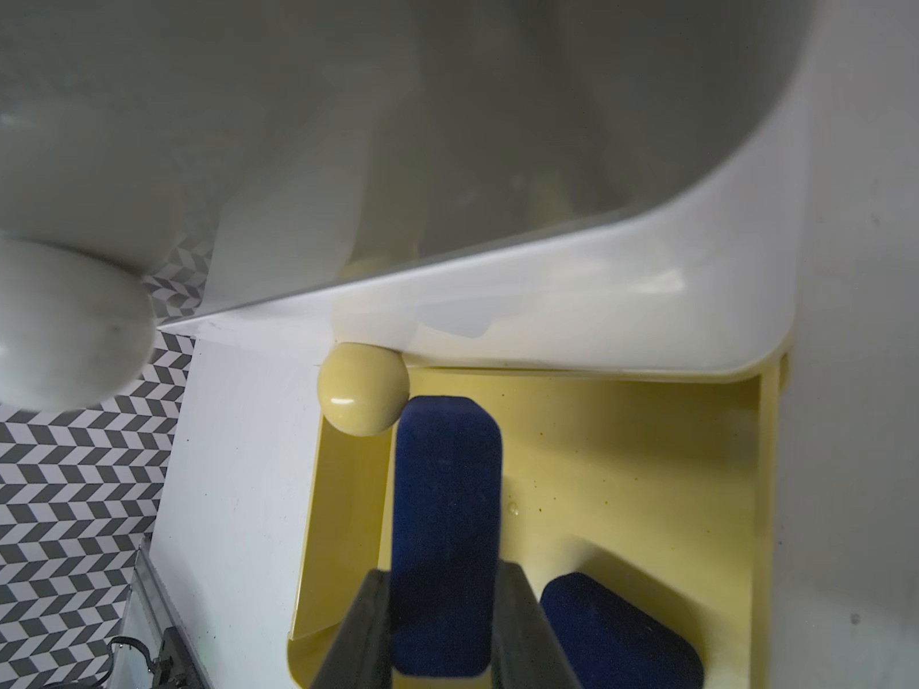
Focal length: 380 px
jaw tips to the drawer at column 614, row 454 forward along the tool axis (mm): 66
